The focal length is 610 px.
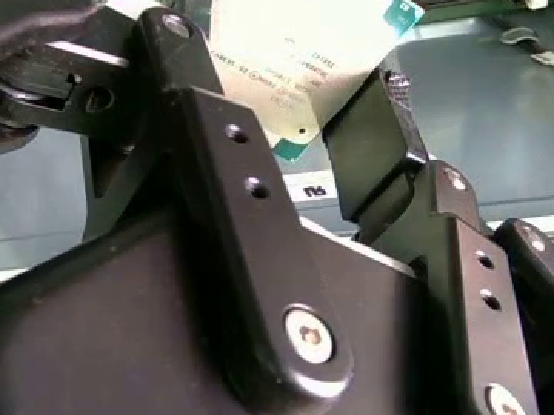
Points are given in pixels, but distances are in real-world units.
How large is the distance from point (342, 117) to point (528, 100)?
6.05 inches

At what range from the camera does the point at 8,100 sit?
4.19 inches

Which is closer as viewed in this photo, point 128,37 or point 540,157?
point 128,37

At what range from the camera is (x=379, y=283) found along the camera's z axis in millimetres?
94

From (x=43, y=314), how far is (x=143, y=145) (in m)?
0.05

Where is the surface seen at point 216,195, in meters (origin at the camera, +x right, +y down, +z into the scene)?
(-0.008, -0.002, 0.079)

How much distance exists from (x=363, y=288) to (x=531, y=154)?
0.19 meters

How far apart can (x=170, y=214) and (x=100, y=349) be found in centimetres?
2.5

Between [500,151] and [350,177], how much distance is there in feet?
0.44

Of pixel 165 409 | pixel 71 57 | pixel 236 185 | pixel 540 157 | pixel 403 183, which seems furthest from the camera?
pixel 540 157

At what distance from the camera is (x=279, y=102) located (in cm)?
15.5

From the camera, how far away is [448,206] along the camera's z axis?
0.12 meters

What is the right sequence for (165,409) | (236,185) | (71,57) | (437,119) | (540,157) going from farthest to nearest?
(437,119), (540,157), (71,57), (236,185), (165,409)

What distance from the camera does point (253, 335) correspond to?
0.07 metres

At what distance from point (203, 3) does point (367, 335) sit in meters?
0.08

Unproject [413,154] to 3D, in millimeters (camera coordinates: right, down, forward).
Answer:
(29, -11, 132)

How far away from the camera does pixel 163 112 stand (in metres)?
0.10

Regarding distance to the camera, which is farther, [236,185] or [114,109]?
[114,109]

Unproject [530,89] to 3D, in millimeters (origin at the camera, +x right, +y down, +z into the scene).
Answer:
(115, -54, 281)

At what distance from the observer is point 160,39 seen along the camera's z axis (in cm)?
10.8

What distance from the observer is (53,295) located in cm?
6.4

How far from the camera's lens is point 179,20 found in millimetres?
118

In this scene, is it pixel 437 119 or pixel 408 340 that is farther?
pixel 437 119
